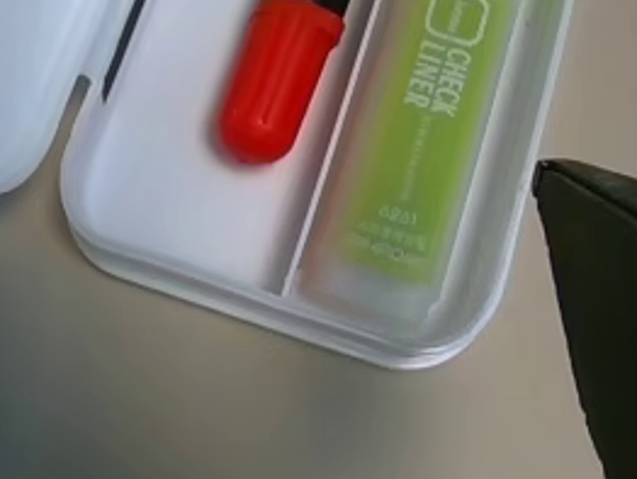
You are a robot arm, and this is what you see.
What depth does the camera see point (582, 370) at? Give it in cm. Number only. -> 11.6
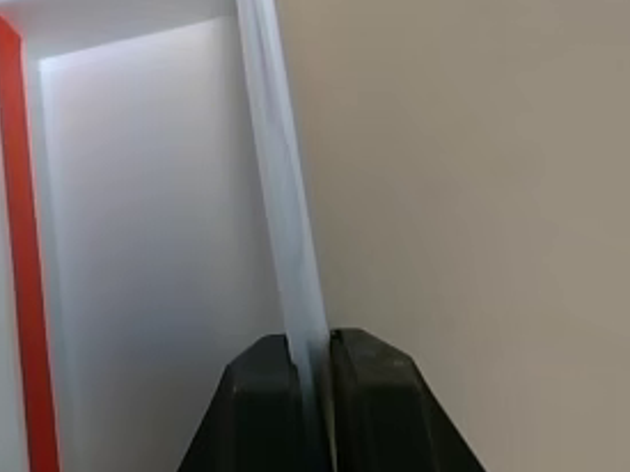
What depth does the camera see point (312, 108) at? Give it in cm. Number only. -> 13.6
